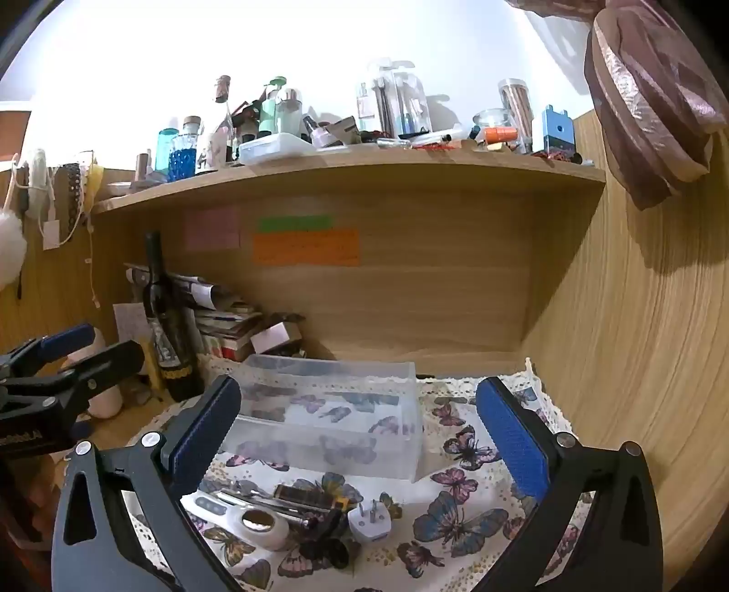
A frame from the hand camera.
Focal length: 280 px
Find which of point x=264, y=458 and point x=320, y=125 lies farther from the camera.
point x=320, y=125
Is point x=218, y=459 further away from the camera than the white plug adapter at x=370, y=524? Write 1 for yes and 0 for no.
1
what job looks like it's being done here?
probably sorting small items into a bin
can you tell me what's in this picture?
a gripper with blue-padded fingers reaches over a desk with a butterfly-patterned cloth, a clear plastic bin and a pile of small items, with a cluttered wooden shelf above.
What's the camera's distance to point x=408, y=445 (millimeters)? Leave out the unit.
254
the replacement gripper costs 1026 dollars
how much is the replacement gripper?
1026 dollars
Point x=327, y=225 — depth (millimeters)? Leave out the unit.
482
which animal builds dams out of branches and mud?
beavers build dams out of branches and mud.
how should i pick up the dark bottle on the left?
grip it firmly around the body and keep it upright so it doesn't tip or slip.
